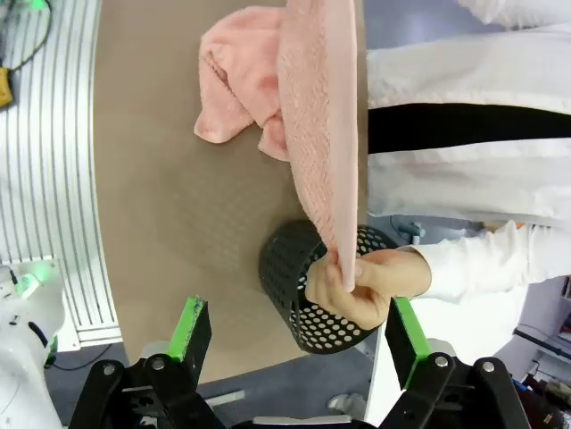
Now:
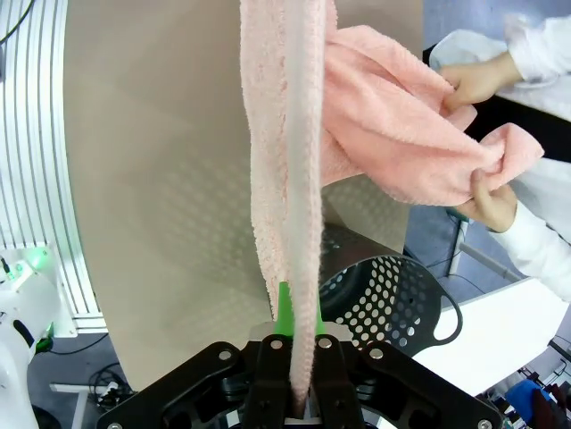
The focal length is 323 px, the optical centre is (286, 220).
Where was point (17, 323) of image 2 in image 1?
[31, 324]
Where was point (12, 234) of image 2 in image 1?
[18, 249]
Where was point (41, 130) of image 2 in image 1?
[53, 152]
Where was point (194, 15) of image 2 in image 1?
[198, 59]
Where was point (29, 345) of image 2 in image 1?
[44, 345]
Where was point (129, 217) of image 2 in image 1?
[145, 220]
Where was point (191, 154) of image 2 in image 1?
[197, 167]
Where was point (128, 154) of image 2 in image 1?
[146, 166]
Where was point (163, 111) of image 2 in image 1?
[175, 132]
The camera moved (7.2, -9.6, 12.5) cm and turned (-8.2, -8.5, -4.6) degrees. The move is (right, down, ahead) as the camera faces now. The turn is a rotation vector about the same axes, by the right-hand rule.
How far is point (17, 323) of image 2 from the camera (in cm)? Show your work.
In image 1: (31, 324)
Lens distortion: too large to triangulate
Estimated depth ≈ 42.2 cm
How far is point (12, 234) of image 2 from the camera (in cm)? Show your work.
In image 1: (18, 249)
Lens distortion: too large to triangulate
Estimated depth ≈ 52.5 cm
